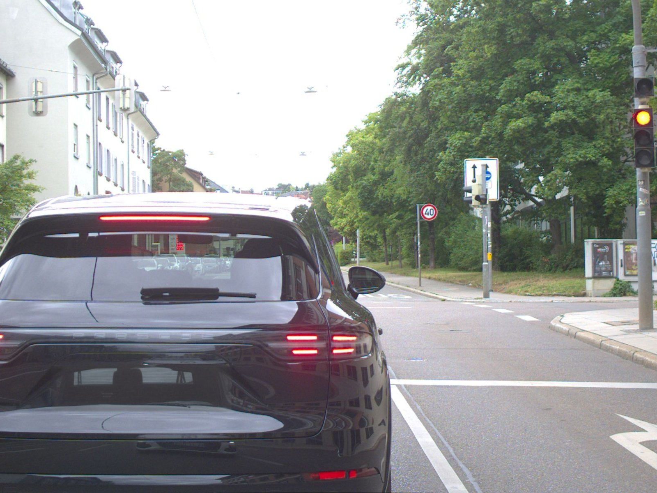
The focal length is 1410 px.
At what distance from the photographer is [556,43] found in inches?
1651

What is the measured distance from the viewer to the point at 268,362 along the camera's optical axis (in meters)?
5.34

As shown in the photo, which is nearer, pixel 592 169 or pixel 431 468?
pixel 431 468

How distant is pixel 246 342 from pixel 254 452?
1.43 feet

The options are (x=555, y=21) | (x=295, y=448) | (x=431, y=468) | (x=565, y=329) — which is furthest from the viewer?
(x=555, y=21)

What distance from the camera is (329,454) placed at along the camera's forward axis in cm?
541

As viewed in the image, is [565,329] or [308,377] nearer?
[308,377]

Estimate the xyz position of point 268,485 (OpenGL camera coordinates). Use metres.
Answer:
(-0.22, -0.89, -5.29)

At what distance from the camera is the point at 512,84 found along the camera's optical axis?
4358 centimetres

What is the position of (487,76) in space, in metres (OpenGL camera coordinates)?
(5.32, 5.63, -47.05)

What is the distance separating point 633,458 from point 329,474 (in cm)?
467

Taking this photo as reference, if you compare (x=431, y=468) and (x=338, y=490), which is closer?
(x=338, y=490)

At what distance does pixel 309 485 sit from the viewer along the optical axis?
534cm

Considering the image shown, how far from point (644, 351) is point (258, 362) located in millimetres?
12318

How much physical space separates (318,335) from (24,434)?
3.87 feet

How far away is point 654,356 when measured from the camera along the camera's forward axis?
16.4 m

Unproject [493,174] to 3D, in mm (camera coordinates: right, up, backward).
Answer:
(4840, 2104, -41395)

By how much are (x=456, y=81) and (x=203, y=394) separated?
40.0 metres

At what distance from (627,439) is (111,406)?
6.17 m

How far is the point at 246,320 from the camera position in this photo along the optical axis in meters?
5.37

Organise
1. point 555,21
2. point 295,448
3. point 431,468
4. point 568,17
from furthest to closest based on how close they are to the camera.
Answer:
point 568,17
point 555,21
point 431,468
point 295,448

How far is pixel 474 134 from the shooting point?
43634 mm

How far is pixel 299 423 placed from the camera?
17.4 feet
